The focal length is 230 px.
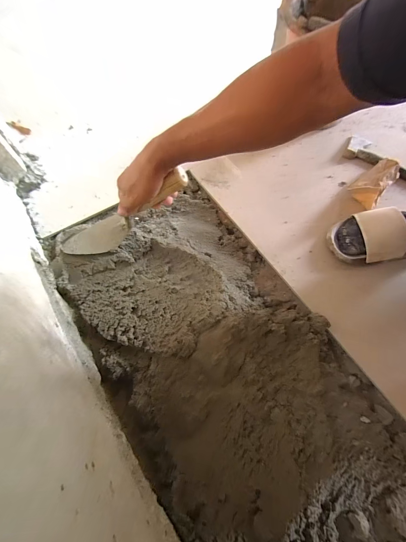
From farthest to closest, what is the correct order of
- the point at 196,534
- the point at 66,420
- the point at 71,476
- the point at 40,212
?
the point at 40,212
the point at 196,534
the point at 66,420
the point at 71,476

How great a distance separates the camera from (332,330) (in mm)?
428

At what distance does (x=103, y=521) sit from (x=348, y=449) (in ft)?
1.224

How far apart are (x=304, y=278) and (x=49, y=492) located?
0.457 metres

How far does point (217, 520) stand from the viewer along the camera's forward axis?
31.0cm

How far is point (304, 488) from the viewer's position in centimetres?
30.7

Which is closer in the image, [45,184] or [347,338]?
[347,338]

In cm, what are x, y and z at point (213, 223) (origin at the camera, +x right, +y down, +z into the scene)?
(2.5, -10.9, 53.3)

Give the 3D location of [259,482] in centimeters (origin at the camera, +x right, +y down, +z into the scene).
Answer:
(7.9, 29.4, 32.0)

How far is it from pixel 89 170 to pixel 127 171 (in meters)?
0.305

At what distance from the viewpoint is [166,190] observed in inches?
14.01

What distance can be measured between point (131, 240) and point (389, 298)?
0.523 metres

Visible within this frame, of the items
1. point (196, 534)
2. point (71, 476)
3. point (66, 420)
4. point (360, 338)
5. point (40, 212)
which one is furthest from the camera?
point (40, 212)

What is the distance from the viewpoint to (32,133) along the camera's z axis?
62.0 cm

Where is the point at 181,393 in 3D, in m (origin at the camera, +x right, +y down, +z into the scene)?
(-0.033, 0.192, 0.361)

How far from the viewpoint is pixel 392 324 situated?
1.411 ft

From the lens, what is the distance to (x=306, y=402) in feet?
1.193

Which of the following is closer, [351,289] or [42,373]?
[42,373]

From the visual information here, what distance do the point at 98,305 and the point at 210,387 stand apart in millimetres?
250

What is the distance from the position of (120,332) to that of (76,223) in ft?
0.896

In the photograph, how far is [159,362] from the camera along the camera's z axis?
37.2cm

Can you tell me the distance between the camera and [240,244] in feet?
1.688

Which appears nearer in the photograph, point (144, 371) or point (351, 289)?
point (144, 371)
